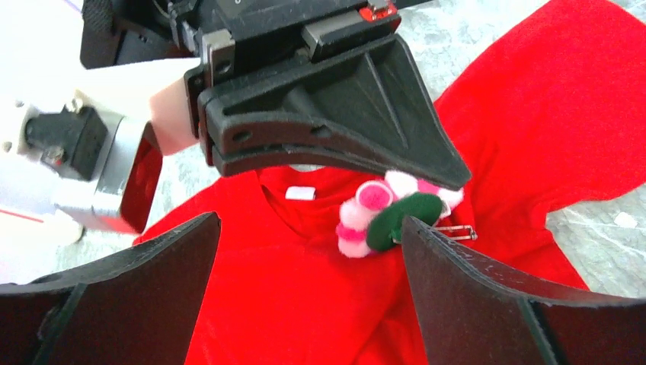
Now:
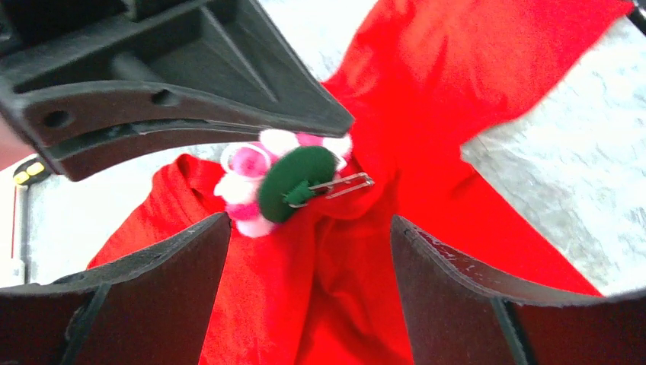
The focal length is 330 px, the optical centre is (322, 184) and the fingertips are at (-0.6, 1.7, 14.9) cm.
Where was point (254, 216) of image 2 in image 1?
[358, 241]
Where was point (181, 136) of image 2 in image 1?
[317, 159]
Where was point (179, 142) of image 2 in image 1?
[312, 162]
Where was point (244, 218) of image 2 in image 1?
[350, 239]
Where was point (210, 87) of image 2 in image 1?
[356, 125]
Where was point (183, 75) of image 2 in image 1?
[335, 110]
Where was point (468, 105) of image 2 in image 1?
[558, 175]
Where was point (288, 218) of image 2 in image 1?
[387, 250]
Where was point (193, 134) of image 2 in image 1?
[327, 159]
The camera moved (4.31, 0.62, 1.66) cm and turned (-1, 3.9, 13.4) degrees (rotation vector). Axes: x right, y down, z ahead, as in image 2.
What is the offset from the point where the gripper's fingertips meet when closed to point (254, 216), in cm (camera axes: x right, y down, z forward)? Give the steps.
Match in image 1: (358, 241)
Lens distortion: small
With the camera's turn undone = (358, 241) rotated by (1, -3.9, -13.4) degrees = (347, 228)
Parallax in x = 347 − 254 = 93 px
Pixels from centre = 347 − 322 = 25 px
Depth = (focal length × move right − pixels from centre × move ahead) / parallax = (330 × 4.31 − 25 × 1.66) / 93 = (1422.3 − 41.5) / 93 = 1380.8 / 93 = 14.8 cm
Right of the camera = (x − centre x) × depth / focal length = (254 − 322) × 14.8 / 330 = -3.0 cm
Down from the camera = (y − centre y) × depth / focal length = (216 − 184) × 14.8 / 330 = 1.4 cm
Offset = (right, down, depth) − fingertips = (-3.0, 1.4, 14.8) − (-0.6, 1.7, 14.9) = (-2.4, -0.3, -0.1) cm
Is that point where the fingertips would close? maybe
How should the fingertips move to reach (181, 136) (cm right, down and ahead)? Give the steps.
Match in image 1: (317, 159)
Lens distortion: small
With the camera's turn undone = (317, 159) rotated by (1, -3.9, -13.4) degrees = (288, 158)
Parallax in x = 288 − 181 = 107 px
Pixels from centre = 288 − 322 = -34 px
Depth = (focal length × move right − pixels from centre × move ahead) / parallax = (330 × 4.31 − (-34) × 1.66) / 107 = (1422.3 − (-56.44)) / 107 = 1478.74 / 107 = 13.8 cm
Right of the camera = (x − centre x) × depth / focal length = (181 − 322) × 13.8 / 330 = -5.9 cm
Down from the camera = (y − centre y) × depth / focal length = (136 − 184) × 13.8 / 330 = -2.0 cm
Offset = (right, down, depth) − fingertips = (-5.9, -2.0, 13.8) − (-0.6, 1.7, 14.9) = (-5.3, -3.7, -1.1) cm
Is that point where the fingertips would close? no
